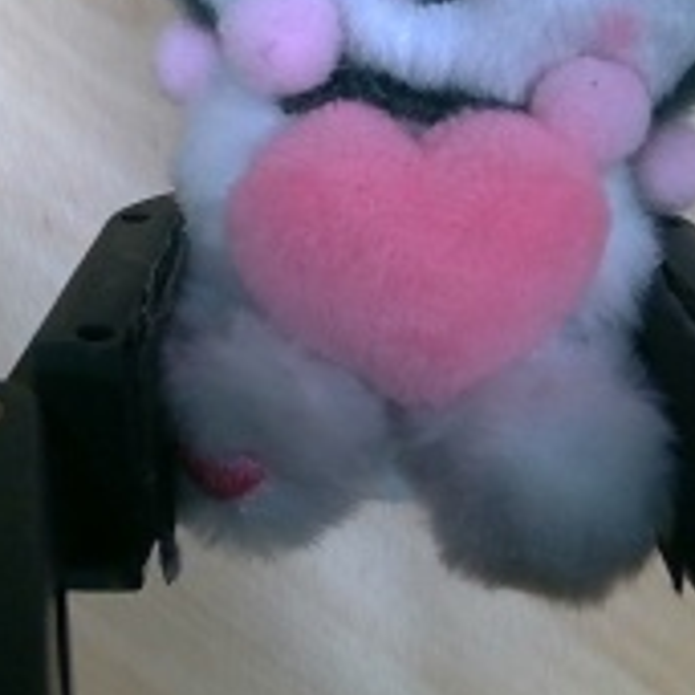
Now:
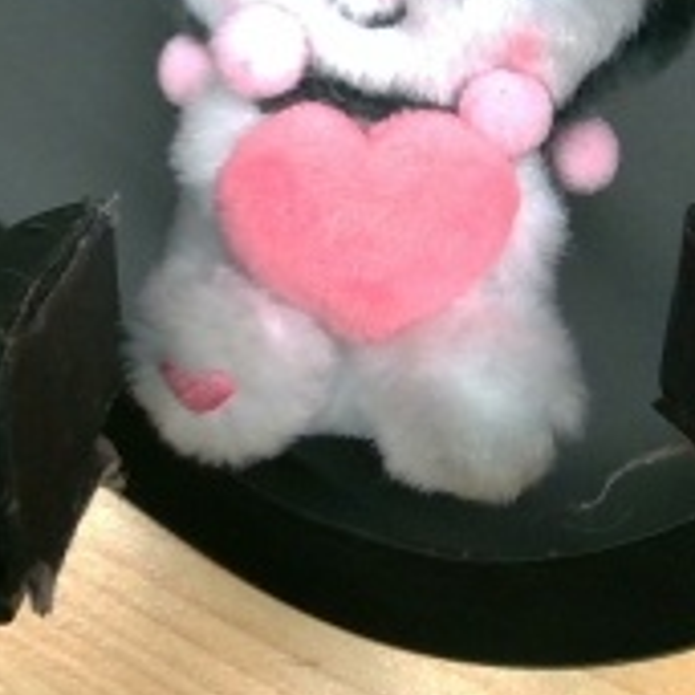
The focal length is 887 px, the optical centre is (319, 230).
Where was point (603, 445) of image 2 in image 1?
out of view
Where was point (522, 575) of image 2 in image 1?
out of view
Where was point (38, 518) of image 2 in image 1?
on the gripper
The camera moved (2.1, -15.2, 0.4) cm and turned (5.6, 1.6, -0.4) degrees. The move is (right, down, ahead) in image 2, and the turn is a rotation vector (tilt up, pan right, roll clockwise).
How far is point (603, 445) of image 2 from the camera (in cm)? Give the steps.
Match in image 1: out of view, so can't triangulate
Depth by eye ≈ 14.7 cm
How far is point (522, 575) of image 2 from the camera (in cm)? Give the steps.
Match in image 1: out of view, so can't triangulate
Depth by eye ≈ 14.4 cm
